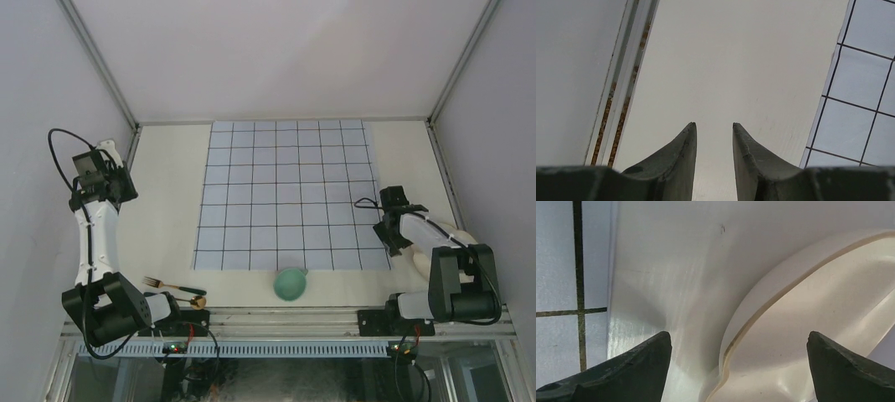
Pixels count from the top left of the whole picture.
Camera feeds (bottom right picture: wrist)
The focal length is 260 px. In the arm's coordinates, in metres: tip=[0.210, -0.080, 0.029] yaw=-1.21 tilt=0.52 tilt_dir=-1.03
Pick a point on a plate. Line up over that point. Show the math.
Plate: at (826, 325)
Spot straight below the gripper: (719, 307)
Gap right in the picture ≈ 0.082 m
Gap up in the picture ≈ -0.041 m
Picture right, in the arm's axes = (cos(yaw), sin(yaw)) = (cos(-1.21), sin(-1.21)) = (0.353, -0.936)
Picture up, in the arm's axes = (-sin(yaw), cos(yaw)) = (0.936, 0.353)
Move = gap right × picture right + gap up × picture up = 0.082 × (0.353, -0.936) + (-0.041) × (0.936, 0.353) = (-0.009, -0.091) m
Target = tip + move = (0.210, -0.080) + (-0.009, -0.091) = (0.201, -0.171) m
Distance to move = √((-0.009)² + (-0.091)²) = 0.091 m
Lined up to begin with (within 0.02 m)? 0.091 ≥ 0.02, so no
